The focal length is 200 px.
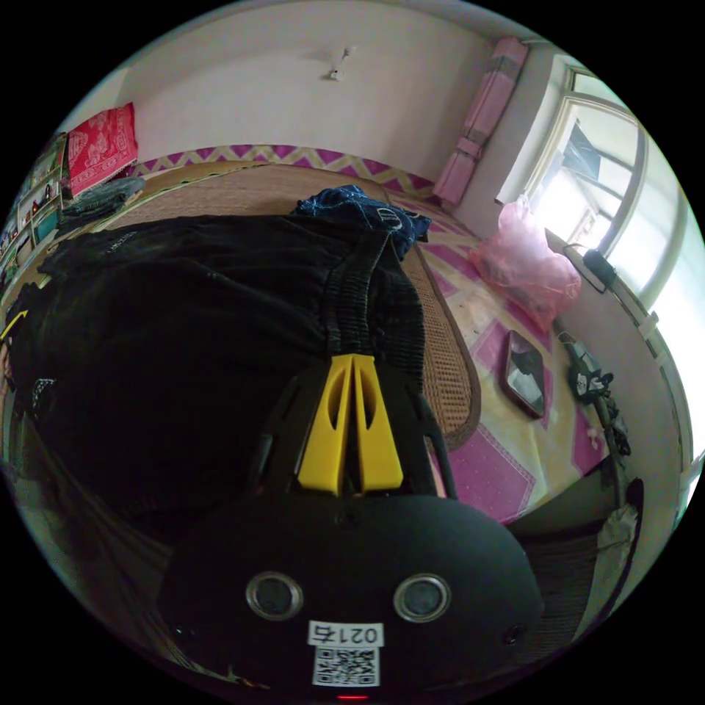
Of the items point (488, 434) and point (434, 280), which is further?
point (434, 280)

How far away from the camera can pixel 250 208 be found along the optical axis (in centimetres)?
51.2

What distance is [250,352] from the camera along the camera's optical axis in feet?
0.649

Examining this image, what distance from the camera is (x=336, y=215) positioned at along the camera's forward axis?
0.463 m

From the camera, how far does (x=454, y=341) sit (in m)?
0.345

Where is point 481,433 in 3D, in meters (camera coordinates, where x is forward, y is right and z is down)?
(0.258, 0.191, 0.112)

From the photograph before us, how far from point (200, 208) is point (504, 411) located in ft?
3.187

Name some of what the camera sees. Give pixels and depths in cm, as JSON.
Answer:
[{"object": "blue garment", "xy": [360, 209], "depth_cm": 46.6}, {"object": "pink bag", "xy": [525, 268], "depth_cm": 57.5}]

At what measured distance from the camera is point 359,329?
0.262 m

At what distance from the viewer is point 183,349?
0.175 metres

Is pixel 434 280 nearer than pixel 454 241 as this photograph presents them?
Yes

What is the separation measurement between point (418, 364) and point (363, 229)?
0.350m

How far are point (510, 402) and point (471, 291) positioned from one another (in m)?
0.371

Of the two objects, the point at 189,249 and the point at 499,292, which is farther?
the point at 499,292

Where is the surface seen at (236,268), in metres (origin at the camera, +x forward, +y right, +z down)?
(0.268, -0.173, -0.134)

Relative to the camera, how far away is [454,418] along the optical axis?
249 mm

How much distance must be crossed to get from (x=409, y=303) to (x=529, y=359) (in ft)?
1.171

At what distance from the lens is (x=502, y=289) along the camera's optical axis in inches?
24.96
